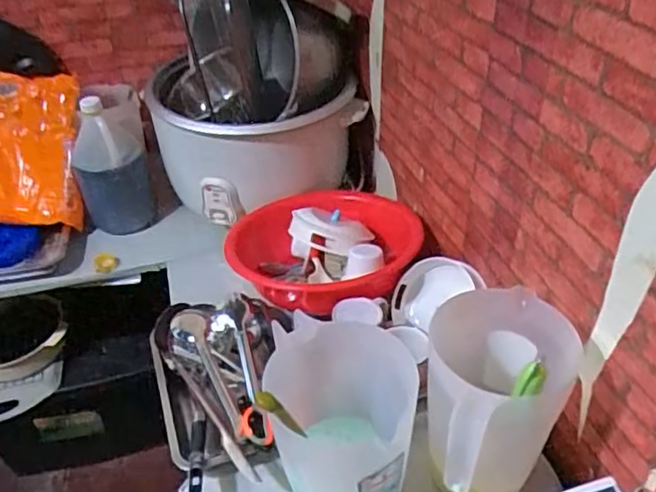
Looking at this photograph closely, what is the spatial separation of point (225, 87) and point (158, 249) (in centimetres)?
38.0

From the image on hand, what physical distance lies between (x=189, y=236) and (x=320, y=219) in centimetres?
31.6

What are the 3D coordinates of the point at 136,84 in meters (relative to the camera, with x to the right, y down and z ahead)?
(-0.426, -0.359, 1.325)

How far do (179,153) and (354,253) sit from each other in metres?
0.394

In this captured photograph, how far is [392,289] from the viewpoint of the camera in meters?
1.013

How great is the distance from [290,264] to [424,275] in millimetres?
293

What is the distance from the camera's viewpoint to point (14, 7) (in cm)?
118.2

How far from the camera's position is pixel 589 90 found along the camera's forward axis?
64.0cm

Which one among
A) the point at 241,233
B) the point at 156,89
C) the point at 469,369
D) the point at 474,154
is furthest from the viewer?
the point at 156,89

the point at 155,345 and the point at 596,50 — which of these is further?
the point at 155,345

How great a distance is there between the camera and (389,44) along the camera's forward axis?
1.254 m

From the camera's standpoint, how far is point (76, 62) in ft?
4.030

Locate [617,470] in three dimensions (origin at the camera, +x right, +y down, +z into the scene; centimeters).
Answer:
(34.5, 26.7, 71.2)

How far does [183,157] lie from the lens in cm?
115.8

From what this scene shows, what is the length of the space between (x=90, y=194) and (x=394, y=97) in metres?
0.634

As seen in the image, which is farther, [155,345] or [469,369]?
[155,345]

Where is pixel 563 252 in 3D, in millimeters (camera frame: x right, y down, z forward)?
(296, 8, 753)

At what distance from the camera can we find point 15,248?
1192 mm

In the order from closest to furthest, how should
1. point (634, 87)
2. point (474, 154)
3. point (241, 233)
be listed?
point (634, 87) < point (474, 154) < point (241, 233)

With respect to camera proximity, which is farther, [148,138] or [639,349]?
[148,138]

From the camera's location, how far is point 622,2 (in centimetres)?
58.9

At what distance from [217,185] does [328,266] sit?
0.267 metres

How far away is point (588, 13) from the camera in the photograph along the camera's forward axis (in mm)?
636
